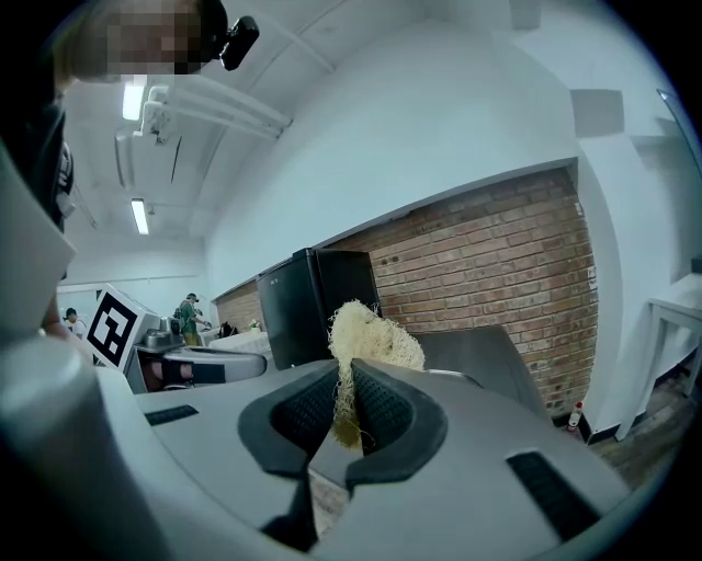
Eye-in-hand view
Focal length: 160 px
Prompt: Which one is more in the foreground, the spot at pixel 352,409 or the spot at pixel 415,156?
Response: That would be the spot at pixel 352,409.

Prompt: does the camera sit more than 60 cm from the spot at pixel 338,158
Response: yep

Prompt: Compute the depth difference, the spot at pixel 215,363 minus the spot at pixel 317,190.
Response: Looks like -96.3 cm.

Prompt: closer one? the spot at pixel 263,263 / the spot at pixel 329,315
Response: The spot at pixel 329,315, it seems.

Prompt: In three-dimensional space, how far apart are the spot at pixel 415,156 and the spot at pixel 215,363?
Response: About 101.3 cm apart.

